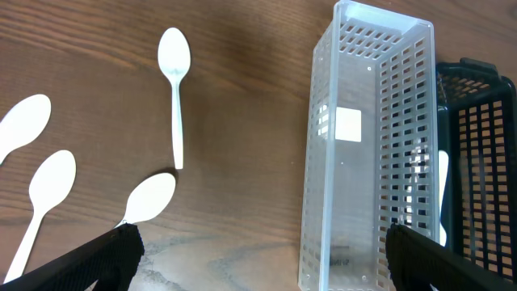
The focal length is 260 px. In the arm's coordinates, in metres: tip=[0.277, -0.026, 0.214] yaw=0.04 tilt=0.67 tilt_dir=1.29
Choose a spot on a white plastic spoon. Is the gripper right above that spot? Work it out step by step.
White plastic spoon: at (24, 122)
Going straight down, the gripper lands at: (213, 205)
Error right in the image ≈ -0.205 m
Error up in the image ≈ 0.088 m
Image right, in the arm's axes = (cos(yaw), sin(yaw)) = (cos(0.04), sin(0.04)) = (0.999, 0.040)
Image up, in the arm's axes = (-sin(yaw), cos(yaw)) = (-0.040, 0.999)
Move = error right × image right + error up × image up = -0.205 × (0.999, 0.040) + 0.088 × (-0.040, 0.999) = (-0.208, 0.080) m
New position = tip + move = (0.277, -0.026) + (-0.208, 0.080) = (0.069, 0.054) m
Distance to move = √((-0.208)² + 0.080²) = 0.223 m
Lined up (within 0.02 m)? 0.223 ≥ 0.02, so no
